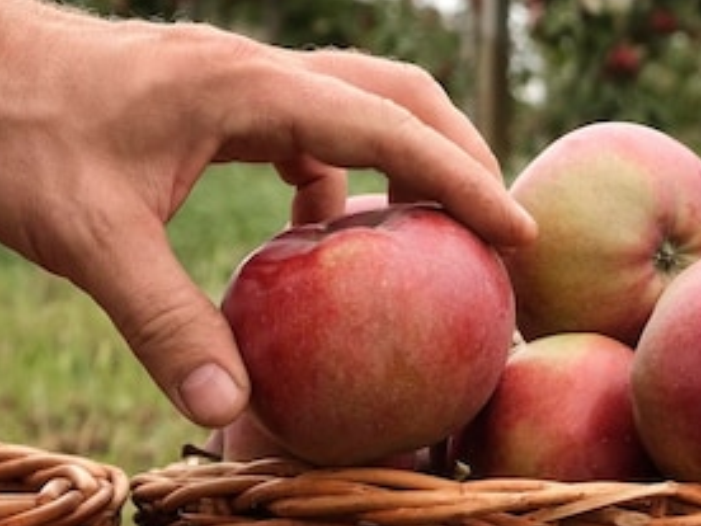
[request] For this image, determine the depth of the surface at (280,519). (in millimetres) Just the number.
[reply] 756
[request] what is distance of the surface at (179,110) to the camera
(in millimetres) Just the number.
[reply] 743
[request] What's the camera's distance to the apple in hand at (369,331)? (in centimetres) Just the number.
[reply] 74.4
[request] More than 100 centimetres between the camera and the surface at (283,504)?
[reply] No
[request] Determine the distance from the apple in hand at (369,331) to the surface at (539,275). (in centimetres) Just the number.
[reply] 11.6
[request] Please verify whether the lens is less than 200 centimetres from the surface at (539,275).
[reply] Yes
